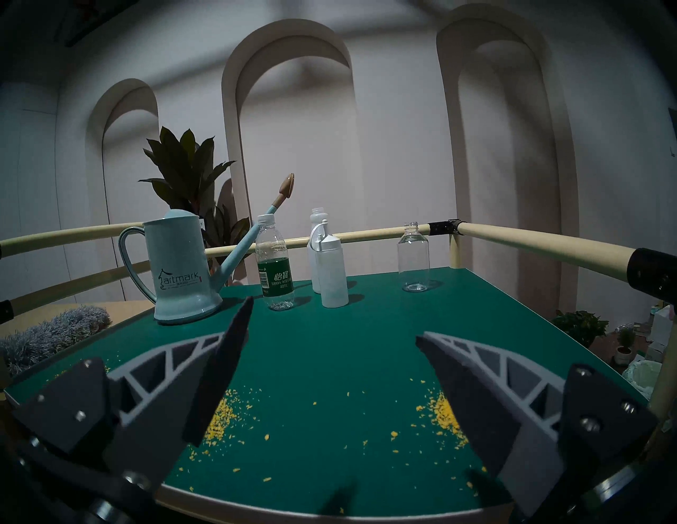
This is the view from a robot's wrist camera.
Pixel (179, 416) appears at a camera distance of 72 millimeters.
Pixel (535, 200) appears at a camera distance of 1517 millimeters.
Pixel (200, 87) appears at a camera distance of 1442 millimeters.
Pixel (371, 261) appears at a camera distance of 1556 millimeters.
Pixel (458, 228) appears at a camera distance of 563 millimeters.
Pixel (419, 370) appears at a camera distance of 258 millimeters.
